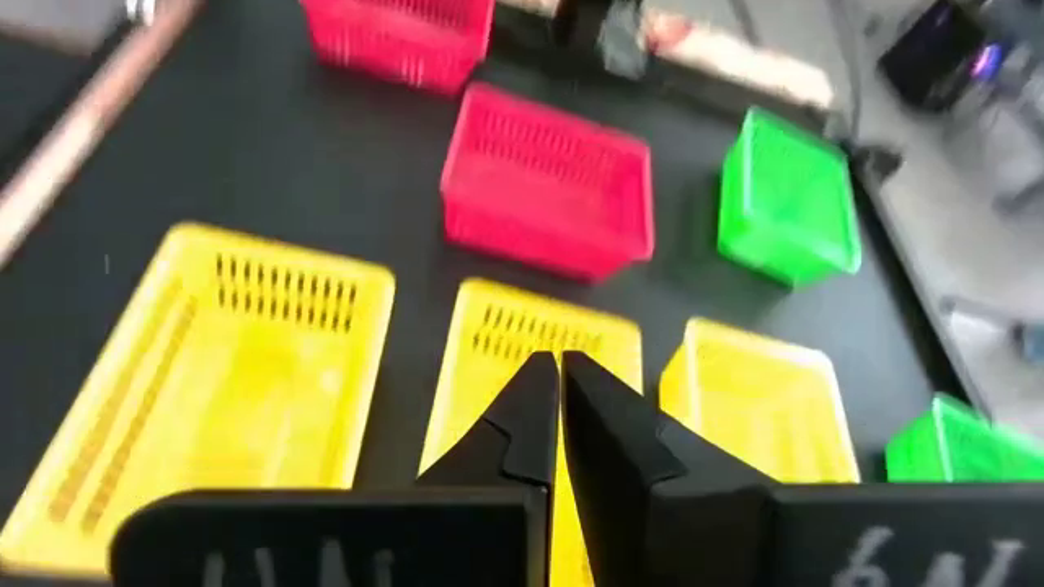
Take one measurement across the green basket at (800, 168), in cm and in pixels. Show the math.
Physical size ≈ 13.0 cm
Edges: (722, 173), (859, 238)
Size in the image = √((859 − 722)² + (238 − 173)²) = 152 px
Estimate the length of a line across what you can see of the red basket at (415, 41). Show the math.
Physical size ≈ 14.4 cm
Edges: (315, 46), (486, 46)
Size in the image = 486 − 315 = 171 px
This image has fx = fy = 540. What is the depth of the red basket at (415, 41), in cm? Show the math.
Distance from the camera = focal length × physical size / size in the image = 540 × 14.4 / 171 = 45.5 cm
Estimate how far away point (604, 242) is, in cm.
36.4
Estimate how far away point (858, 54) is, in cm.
307.6
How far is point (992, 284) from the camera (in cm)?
226.1
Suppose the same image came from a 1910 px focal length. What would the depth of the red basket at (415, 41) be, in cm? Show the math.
Distance from the camera = focal length × physical size / size in the image = 1910 × 14.4 / 171 = 160.8 cm
